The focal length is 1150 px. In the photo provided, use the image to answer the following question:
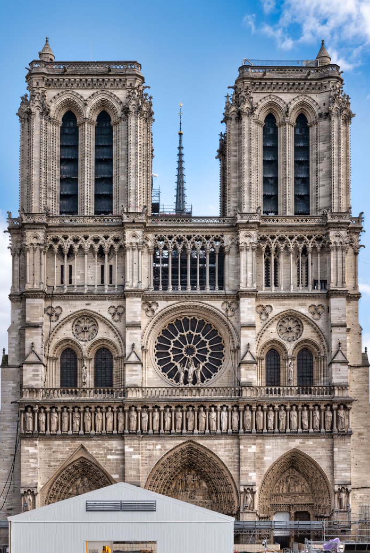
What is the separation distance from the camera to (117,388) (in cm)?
5814

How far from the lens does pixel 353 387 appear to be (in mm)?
60019

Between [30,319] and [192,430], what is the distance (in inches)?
392

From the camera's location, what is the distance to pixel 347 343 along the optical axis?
60.3 meters

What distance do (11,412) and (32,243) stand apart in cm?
874

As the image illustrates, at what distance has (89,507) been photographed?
48.7 m

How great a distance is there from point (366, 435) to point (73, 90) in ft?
78.5

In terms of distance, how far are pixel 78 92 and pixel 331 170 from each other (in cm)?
1412

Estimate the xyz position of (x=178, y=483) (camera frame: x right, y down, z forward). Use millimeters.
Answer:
(-337, 10510, 58451)

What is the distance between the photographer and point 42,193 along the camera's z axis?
197 ft

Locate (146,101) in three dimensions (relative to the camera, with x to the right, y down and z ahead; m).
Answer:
(-2.09, -9.48, 62.25)

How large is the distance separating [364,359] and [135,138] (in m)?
16.8

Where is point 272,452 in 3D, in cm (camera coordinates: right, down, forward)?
(436, 882, 5749)

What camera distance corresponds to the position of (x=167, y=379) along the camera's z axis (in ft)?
194

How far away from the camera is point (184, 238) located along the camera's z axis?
6012 cm

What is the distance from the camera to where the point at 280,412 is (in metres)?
57.8

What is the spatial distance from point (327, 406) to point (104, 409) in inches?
442

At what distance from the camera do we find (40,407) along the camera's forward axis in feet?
188
